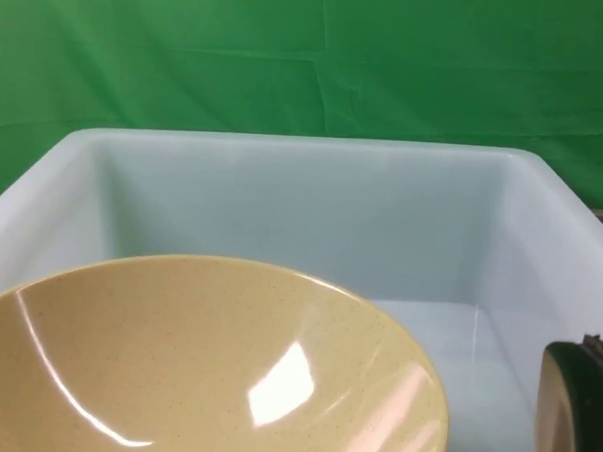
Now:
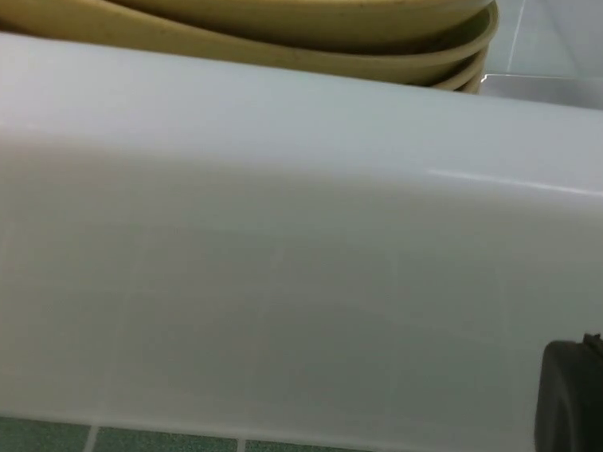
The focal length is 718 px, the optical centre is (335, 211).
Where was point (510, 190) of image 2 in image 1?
out of view
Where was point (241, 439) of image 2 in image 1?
out of view
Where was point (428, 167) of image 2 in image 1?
out of view
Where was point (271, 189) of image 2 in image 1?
out of view
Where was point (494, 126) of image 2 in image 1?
out of view
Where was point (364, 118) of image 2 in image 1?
out of view
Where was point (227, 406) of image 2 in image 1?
out of view
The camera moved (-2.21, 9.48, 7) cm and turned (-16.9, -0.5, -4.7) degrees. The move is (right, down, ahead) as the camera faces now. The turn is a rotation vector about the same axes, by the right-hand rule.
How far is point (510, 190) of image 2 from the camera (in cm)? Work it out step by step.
Same point in image 1: out of view, so can't triangulate
Depth by eye ≈ 12.4 cm
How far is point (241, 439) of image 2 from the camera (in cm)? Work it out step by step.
Same point in image 1: out of view, so can't triangulate
Depth by eye ≈ 22.9 cm
